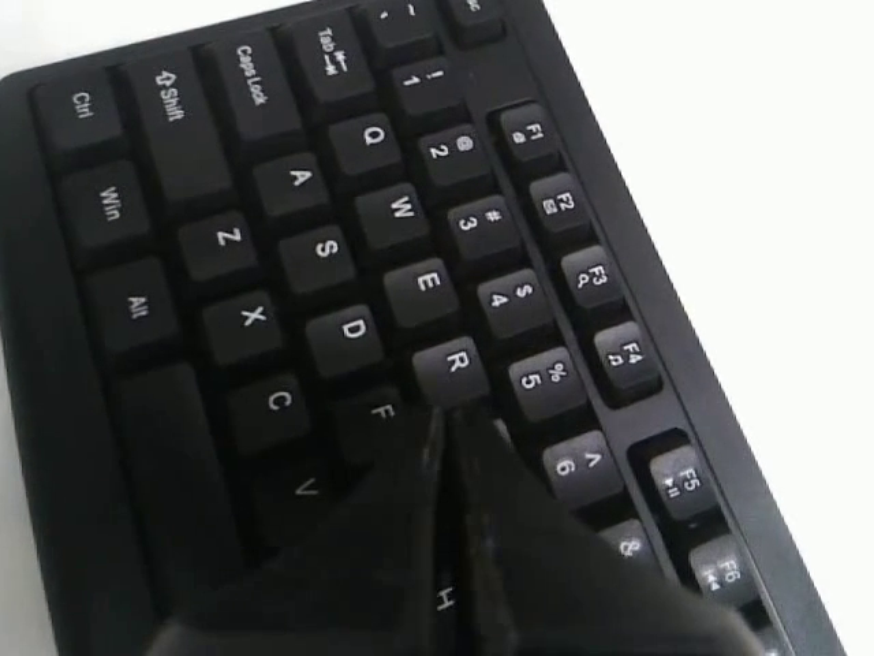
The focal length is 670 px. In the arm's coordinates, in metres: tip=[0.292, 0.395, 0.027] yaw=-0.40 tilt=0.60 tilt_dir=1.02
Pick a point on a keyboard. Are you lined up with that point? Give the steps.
Keyboard: at (305, 222)
Where the gripper would land if lowered vertically: (431, 485)
Gap right in the picture ≈ -0.029 m
Gap up in the picture ≈ 0.056 m
Picture right, in the arm's axes = (cos(yaw), sin(yaw)) = (cos(-0.40), sin(-0.40)) = (0.921, -0.389)
Picture up, in the arm's axes = (-sin(yaw), cos(yaw)) = (0.389, 0.921)
Move = gap right × picture right + gap up × picture up = -0.029 × (0.921, -0.389) + 0.056 × (0.389, 0.921) = (-0.005, 0.063) m
New position = tip + move = (0.292, 0.395) + (-0.005, 0.063) = (0.287, 0.458) m
Distance to move = √((-0.005)² + 0.063²) = 0.063 m
Lined up (within 0.02 m)? 0.063 ≥ 0.02, so no
